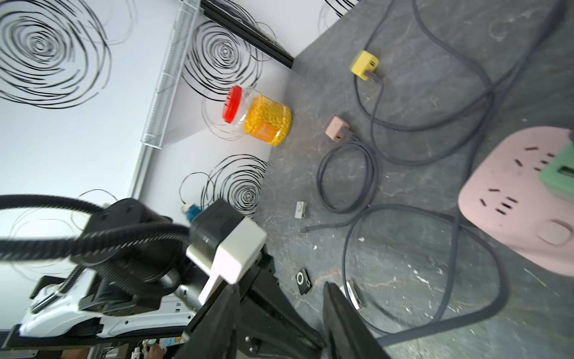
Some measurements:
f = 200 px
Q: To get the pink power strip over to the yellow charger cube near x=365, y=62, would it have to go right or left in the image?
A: left
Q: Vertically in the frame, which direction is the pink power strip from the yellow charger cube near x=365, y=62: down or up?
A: down
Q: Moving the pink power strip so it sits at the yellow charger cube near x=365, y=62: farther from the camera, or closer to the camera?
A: farther
